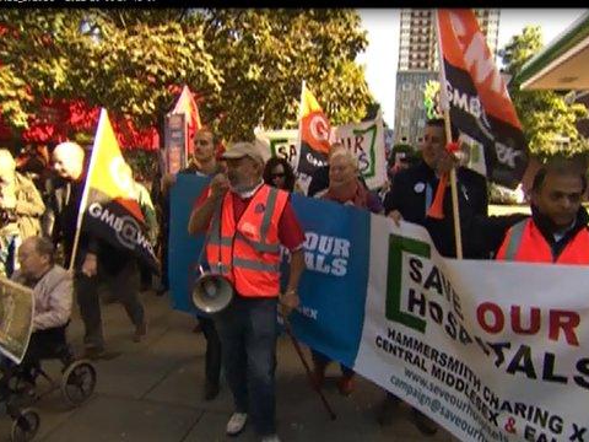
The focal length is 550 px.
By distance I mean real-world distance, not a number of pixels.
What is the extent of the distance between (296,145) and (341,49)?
3.25 meters

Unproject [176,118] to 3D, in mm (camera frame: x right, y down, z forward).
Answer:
(-1331, -1157, 6253)

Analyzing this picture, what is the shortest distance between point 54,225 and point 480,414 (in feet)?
12.5

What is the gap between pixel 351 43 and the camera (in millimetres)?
9809

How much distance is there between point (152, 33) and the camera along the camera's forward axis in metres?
7.26

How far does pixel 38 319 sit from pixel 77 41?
487cm

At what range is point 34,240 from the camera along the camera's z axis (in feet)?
12.0

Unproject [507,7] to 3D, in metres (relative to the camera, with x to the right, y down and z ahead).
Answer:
(1.19, -1.19, 2.99)

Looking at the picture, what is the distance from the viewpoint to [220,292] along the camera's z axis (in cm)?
326

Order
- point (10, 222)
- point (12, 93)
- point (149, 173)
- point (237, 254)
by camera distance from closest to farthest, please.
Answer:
point (237, 254), point (10, 222), point (12, 93), point (149, 173)

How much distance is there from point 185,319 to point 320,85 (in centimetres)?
573

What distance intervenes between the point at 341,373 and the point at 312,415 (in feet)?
2.18

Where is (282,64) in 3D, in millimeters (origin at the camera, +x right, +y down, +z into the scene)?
(-184, -2530, 8860)

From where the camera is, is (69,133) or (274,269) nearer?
(274,269)

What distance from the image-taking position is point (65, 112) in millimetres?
9275

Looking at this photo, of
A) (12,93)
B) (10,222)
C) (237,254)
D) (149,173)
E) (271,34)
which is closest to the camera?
(237,254)

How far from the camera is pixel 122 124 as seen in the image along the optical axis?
933cm

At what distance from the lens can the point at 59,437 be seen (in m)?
3.56

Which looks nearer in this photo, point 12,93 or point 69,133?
point 12,93

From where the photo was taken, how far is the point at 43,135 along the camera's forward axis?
10.5 meters

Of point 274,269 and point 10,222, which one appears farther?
point 10,222

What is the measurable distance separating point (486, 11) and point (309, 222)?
5.81ft

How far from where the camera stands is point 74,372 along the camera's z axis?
393 cm
